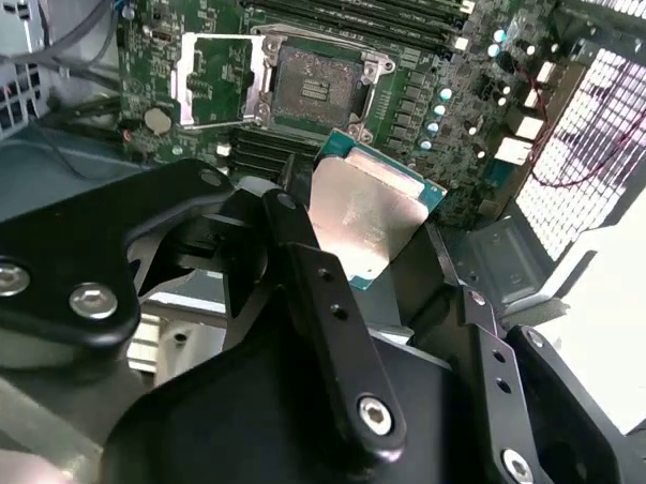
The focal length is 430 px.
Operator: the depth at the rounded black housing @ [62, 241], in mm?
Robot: approx. 69 millimetres
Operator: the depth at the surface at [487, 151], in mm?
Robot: approx. 330 millimetres
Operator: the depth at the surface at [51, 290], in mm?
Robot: approx. 61 millimetres
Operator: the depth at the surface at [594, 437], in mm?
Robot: approx. 85 millimetres
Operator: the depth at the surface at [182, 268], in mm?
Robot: approx. 103 millimetres
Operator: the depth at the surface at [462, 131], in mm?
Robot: approx. 325 millimetres
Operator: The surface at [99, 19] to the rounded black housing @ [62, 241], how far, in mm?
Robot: approx. 245 millimetres
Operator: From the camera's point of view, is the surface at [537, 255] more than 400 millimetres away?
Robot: no
